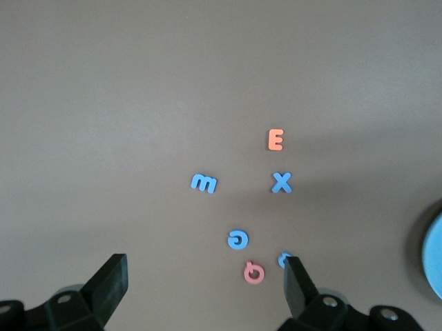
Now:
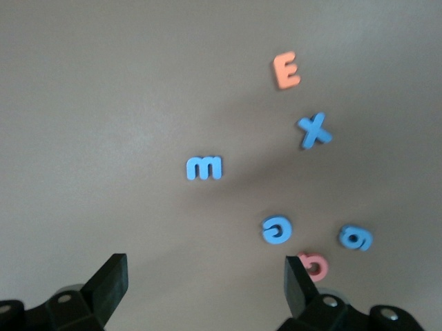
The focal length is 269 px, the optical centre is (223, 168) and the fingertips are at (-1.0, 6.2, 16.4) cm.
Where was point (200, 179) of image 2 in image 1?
[198, 189]
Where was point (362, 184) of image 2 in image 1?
[302, 227]
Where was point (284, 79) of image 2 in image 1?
[272, 144]
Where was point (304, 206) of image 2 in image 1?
[260, 229]
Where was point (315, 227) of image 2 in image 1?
[264, 246]
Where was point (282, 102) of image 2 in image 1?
[266, 158]
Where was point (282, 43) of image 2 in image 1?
[278, 122]
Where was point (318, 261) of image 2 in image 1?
[259, 269]
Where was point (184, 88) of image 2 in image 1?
[207, 128]
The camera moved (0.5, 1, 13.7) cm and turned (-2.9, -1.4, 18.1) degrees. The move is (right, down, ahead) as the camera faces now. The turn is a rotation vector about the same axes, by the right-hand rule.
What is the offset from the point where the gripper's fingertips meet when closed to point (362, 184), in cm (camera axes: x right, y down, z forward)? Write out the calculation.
Match in image 1: (302, 227)
Lens distortion: small
With the camera's turn undone = (302, 227) rotated by (2.9, 1.4, -18.1) degrees = (321, 185)
Disparity in x = 321 − 362 = -41 px
Pixels from centre = 321 − 223 = 98 px
Depth = (focal length × move right − pixels from centre × move ahead) / disparity = (269 × 0.5 − 98 × 13.7) / (-41) = (134.5 − 1342.6) / (-41) = -1208.1 / (-41) = 29.5 cm
Right of the camera ≈ 15.4 cm
Down from the camera ≈ 1.8 cm
Offset = (right, down, depth) − fingertips = (15.4, 1.8, 29.5) − (-1.0, 6.2, 16.4) = (16.4, -4.4, 13.1) cm
Would closing now pinch that exact spot? no
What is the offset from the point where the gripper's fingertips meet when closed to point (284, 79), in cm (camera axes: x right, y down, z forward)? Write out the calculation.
Match in image 1: (272, 144)
Lens distortion: small
With the camera's turn undone = (272, 144) rotated by (2.9, 1.4, -18.1) degrees = (267, 115)
Disparity in y = 115 − 79 = 36 px
Pixels from centre = 115 − 168 = -53 px
Depth = (focal length × move down − pixels from centre × move ahead) / disparity = (269 × 1 − (-53) × 13.7) / 36 = (269 − (-726.1)) / 36 = 995.1 / 36 = 27.6 cm
Right of the camera = (x − centre x) × depth / focal length = (284 − 223) × 27.6 / 269 = 6.3 cm
Down from the camera = (y − centre y) × depth / focal length = (79 − 168) × 27.6 / 269 = -9.1 cm
Offset = (right, down, depth) − fingertips = (6.3, -9.1, 27.6) − (-1.0, 6.2, 16.4) = (7.3, -15.3, 11.2) cm
Would closing now pinch that exact spot? no
